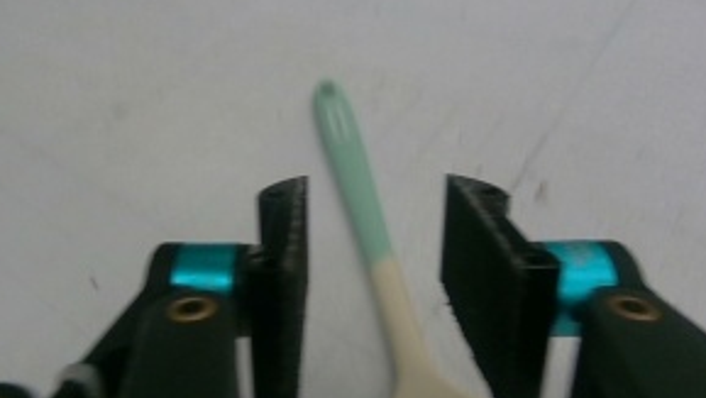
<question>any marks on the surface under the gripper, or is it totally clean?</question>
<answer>It's a pale surface with a few faint lines and small dark smudges.</answer>
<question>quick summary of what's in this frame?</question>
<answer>A two-fingered black gripper with shiny teal parts is over a pale surface, with a utensil-like object with a green handle and cream lower part between its fingers.</answer>
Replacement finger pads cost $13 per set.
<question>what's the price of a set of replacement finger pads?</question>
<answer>A set of replacement finger pads costs $13.</answer>
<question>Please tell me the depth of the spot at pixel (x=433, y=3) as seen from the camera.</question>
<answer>298 millimetres</answer>
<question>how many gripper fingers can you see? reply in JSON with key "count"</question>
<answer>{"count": 2}</answer>
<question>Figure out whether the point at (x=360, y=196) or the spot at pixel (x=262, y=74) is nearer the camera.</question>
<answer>the point at (x=360, y=196)</answer>
